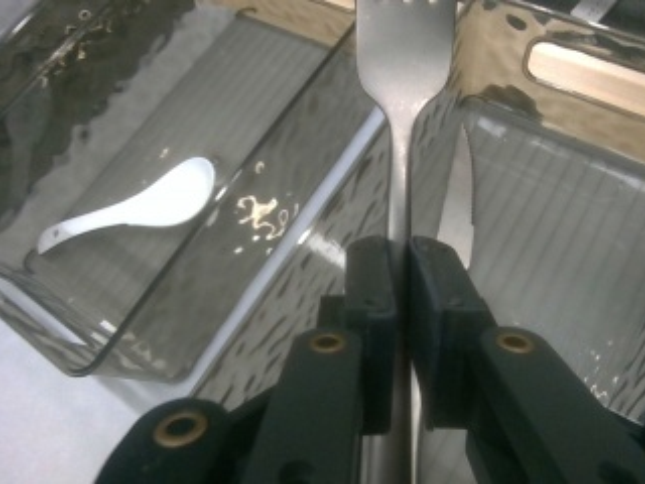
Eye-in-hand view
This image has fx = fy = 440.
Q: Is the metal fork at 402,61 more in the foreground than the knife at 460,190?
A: Yes
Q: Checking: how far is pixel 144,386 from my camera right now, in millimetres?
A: It's 261 mm away.
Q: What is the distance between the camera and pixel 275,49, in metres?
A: I'd say 0.34 m.
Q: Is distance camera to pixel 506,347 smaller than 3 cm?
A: No
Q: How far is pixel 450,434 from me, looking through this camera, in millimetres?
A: It's about 214 mm away.
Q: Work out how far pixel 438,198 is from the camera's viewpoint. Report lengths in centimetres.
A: 26 cm, roughly.
